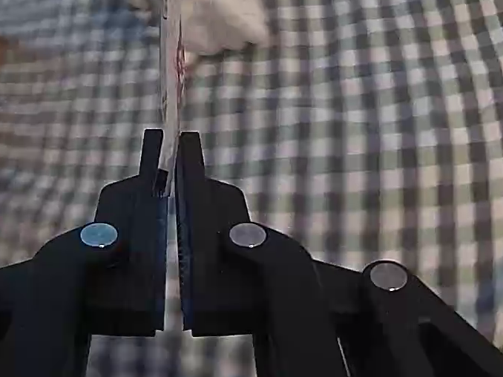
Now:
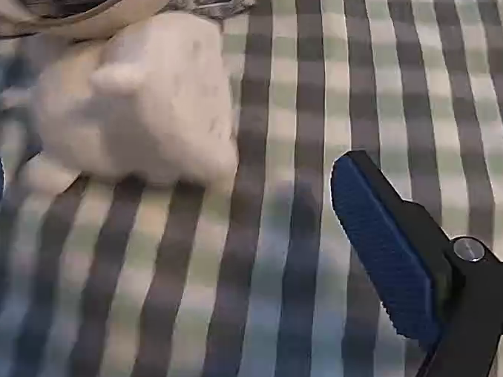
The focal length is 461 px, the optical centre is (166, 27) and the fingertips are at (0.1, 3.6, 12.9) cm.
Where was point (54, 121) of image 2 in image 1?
[182, 27]
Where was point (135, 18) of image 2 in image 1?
out of view
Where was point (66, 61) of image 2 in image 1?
[178, 3]
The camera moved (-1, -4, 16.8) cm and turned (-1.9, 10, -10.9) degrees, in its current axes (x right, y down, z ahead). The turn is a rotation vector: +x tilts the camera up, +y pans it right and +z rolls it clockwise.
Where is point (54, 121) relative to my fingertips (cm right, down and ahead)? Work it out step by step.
Match in image 1: (182, 27)
Lens distortion: small
Without the rotation = (182, 27) rotated by (1.9, -10, 10.9) degrees = (103, 7)
Parallax in y = 7 - 121 = -114 px
Pixels from centre = 7 - 27 = -20 px
Depth = (focal length * move down - pixels from centre * move ahead) / parallax = (461 * (-4) - (-20) * 16.8) / (-114) = (-1844 - (-336)) / (-114) = -1508 / (-114) = 13.2 cm
Right of the camera = (x - centre x) * depth / focal length = (54 - 166) * 13.2 / 461 = -3.2 cm
Down from the camera = (y - centre y) * depth / focal length = (121 - 27) * 13.2 / 461 = 2.7 cm
From the fingertips = (right, down, depth) - fingertips = (-3.2, 2.7, 13.2) - (0.1, 3.6, 12.9) = (-3.3, -0.9, 0.3) cm
Would closing now pinch that exact spot? maybe
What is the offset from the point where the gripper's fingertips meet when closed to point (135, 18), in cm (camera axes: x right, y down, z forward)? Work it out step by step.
Match in image 1: out of view, so can't triangulate
Depth: about 12.5 cm
Right of the camera = (x - centre x) * depth / focal length = (135 - 166) * 12.5 / 461 = -0.8 cm
Down from the camera = (y - centre y) * depth / focal length = (18 - 27) * 12.5 / 461 = -0.2 cm
From the fingertips = (right, down, depth) - fingertips = (-0.8, -0.2, 12.5) - (0.1, 3.6, 12.9) = (-0.9, -3.8, -0.4) cm
Would closing now pinch that exact spot? no
